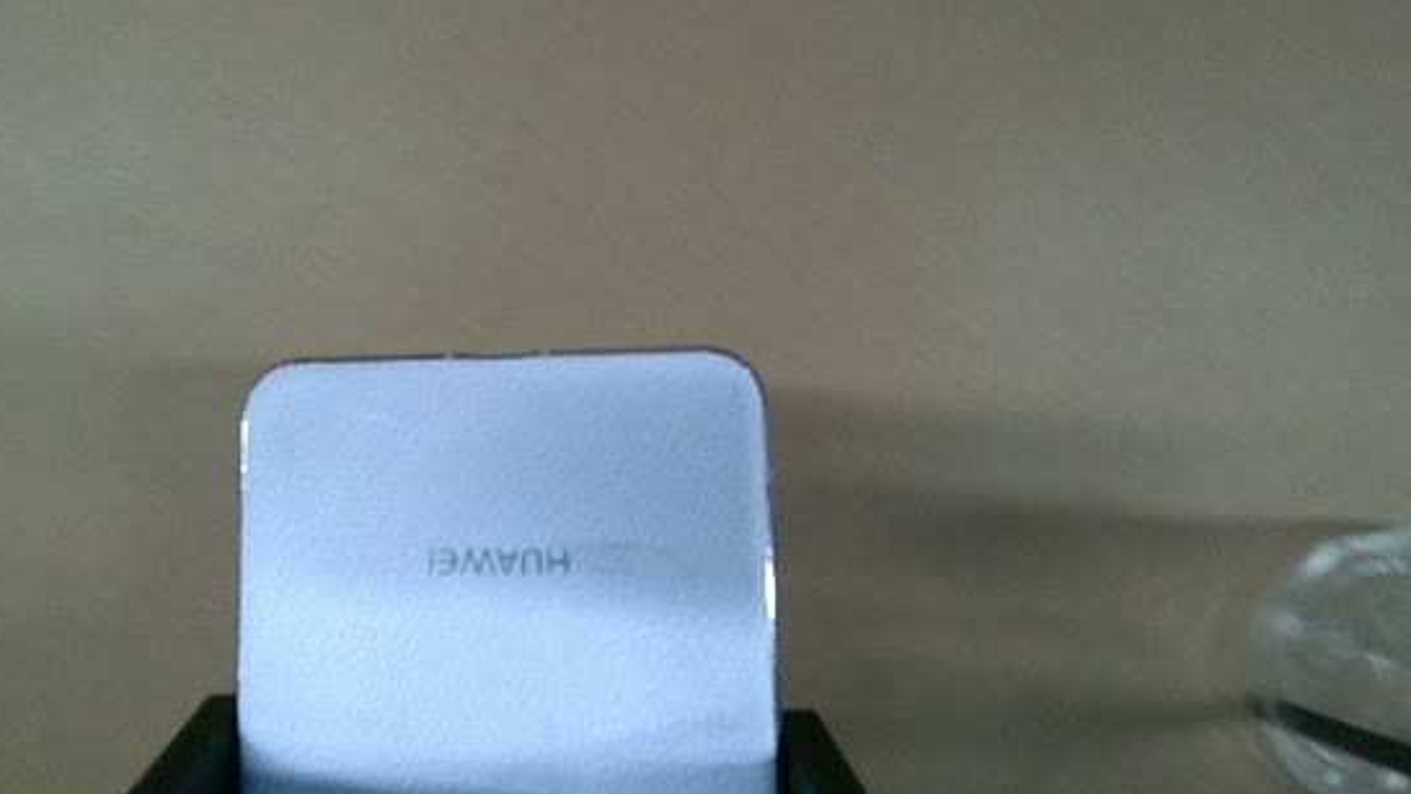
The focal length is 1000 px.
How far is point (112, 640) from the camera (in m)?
0.200
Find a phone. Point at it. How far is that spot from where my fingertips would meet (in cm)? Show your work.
Where the fingertips would meet: pixel (524, 738), depth ≈ 16.4 cm
Phone: pixel (512, 694), depth ≈ 13.2 cm
Forward = object depth - fingertip depth = 13.2 - 16.4 = -3.2 cm
Right of the fingertips ≈ 0.1 cm
Down from the fingertips ≈ -1.7 cm
Total distance = √(forward² + right² + down²) = √((-3.2)² + 0.1² + (-1.7)²) = 3.6 cm
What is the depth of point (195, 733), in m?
0.137
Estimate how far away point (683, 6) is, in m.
0.198
